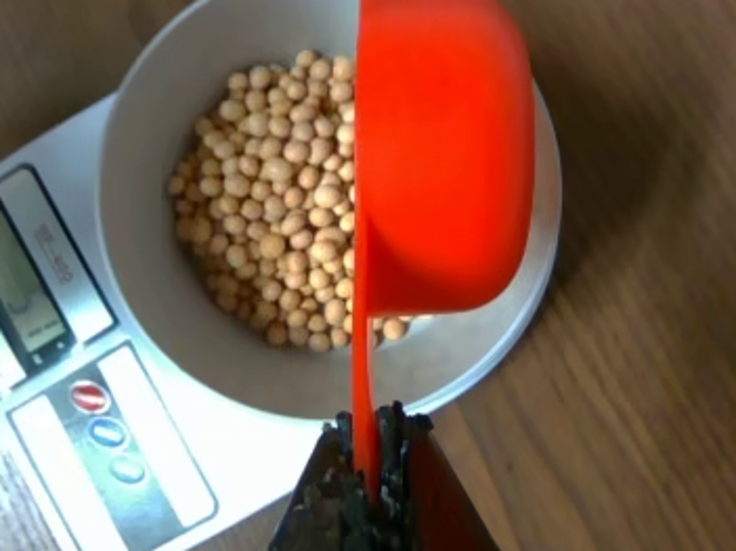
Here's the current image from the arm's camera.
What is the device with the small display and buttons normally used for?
weighing things
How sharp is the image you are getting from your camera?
It is somewhat soft and blurry, with fine details hard to make out.
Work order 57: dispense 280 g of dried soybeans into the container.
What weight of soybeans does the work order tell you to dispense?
280 g
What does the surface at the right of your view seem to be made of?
wood, or a wood-look material
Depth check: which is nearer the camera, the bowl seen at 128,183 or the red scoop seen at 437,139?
the red scoop
